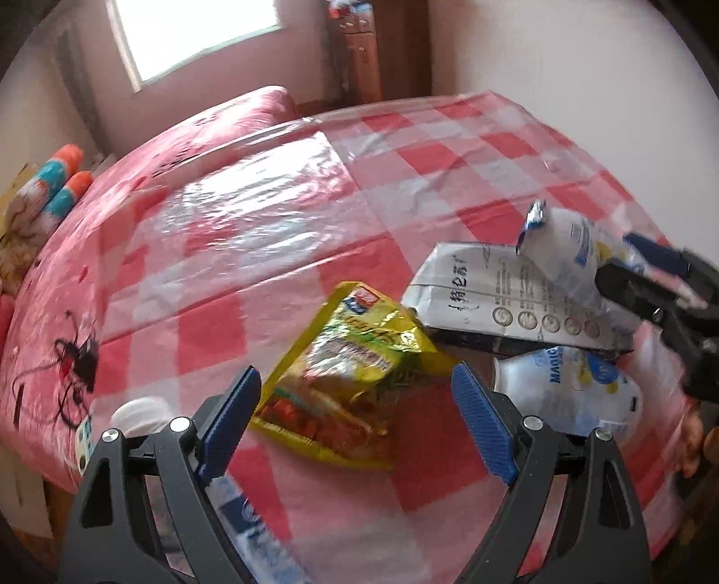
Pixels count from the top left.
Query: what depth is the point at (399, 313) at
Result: The point at (399, 313) sits about 5.3 in away.
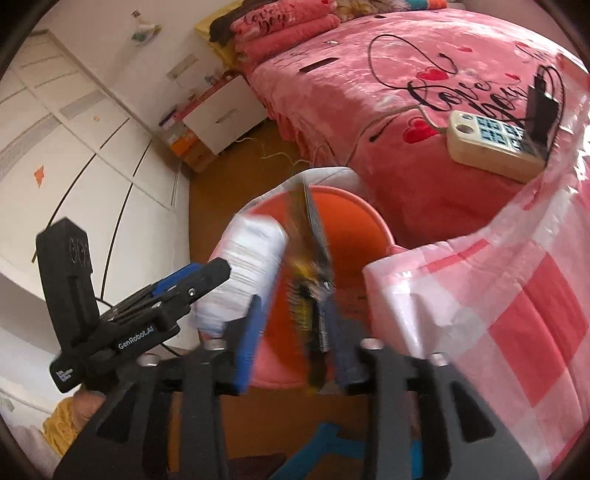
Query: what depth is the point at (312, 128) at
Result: The point at (312, 128) sits about 21.5 in away.
